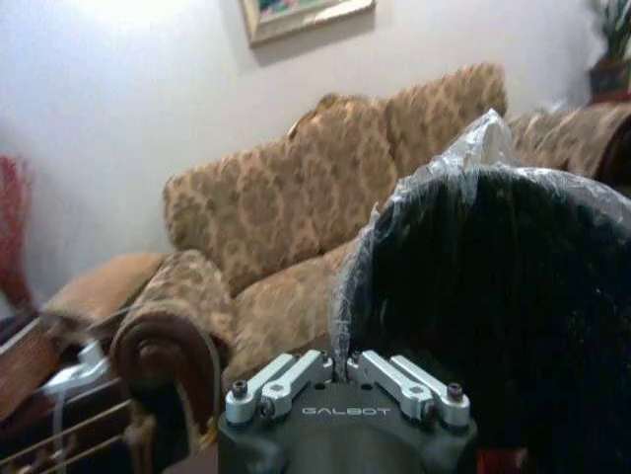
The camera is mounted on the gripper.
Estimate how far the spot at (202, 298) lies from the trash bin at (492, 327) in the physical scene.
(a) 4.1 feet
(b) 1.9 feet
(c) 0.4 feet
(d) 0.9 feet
(a) 4.1 feet
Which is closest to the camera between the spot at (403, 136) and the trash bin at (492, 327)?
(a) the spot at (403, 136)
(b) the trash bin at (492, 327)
(b) the trash bin at (492, 327)
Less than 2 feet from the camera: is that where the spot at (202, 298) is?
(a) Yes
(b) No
(b) No
